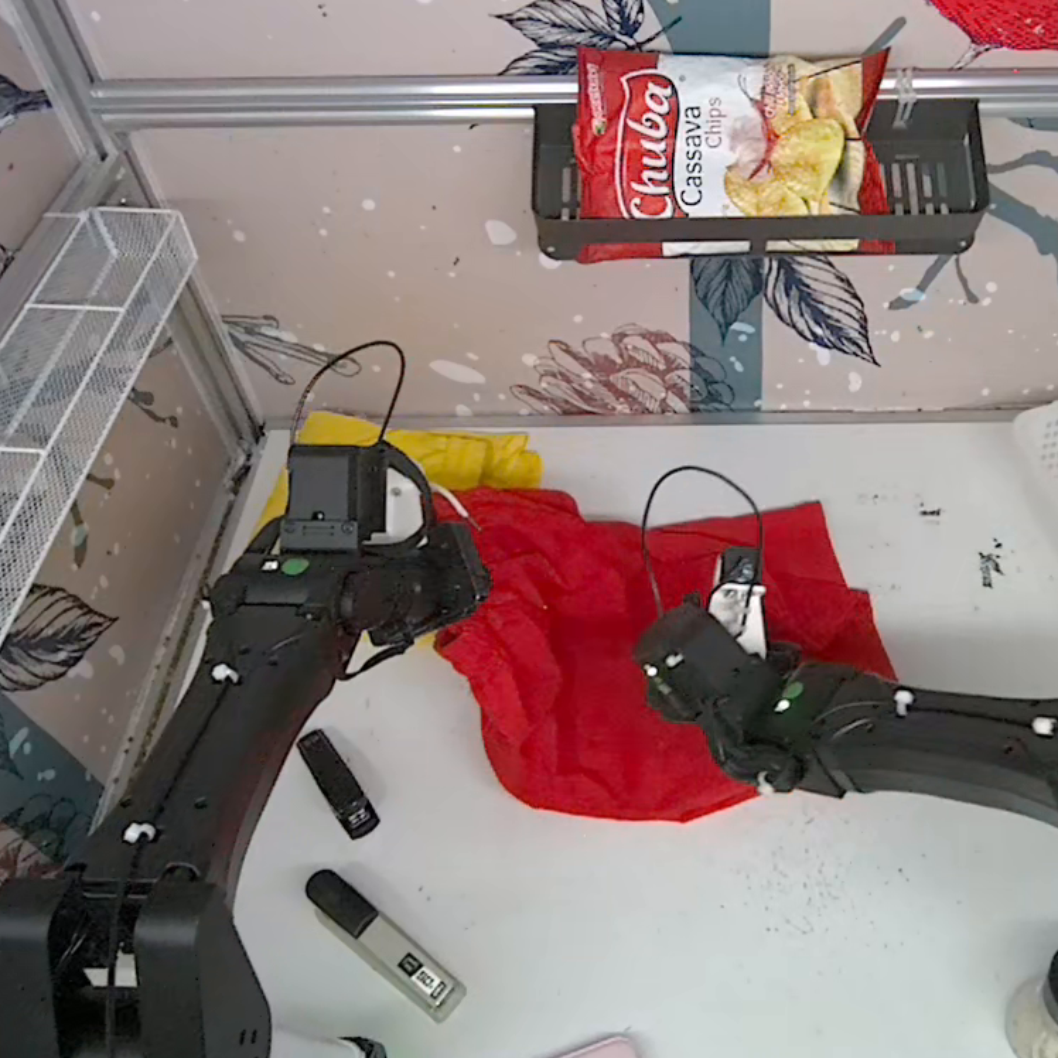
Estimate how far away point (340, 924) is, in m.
0.811
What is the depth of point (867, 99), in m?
0.901
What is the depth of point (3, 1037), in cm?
42.3
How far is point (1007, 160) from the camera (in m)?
1.056
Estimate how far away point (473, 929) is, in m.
0.860
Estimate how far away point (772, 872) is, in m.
0.886
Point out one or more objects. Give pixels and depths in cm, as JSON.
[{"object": "red cassava chips bag", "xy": [659, 133], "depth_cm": 90.8}, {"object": "grey white remote device", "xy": [423, 978], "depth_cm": 79.8}]
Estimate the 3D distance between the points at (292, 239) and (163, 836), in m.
0.804
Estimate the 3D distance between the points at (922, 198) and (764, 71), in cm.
19.6
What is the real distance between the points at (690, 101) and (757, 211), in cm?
10.9
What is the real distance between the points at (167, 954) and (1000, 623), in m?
0.878
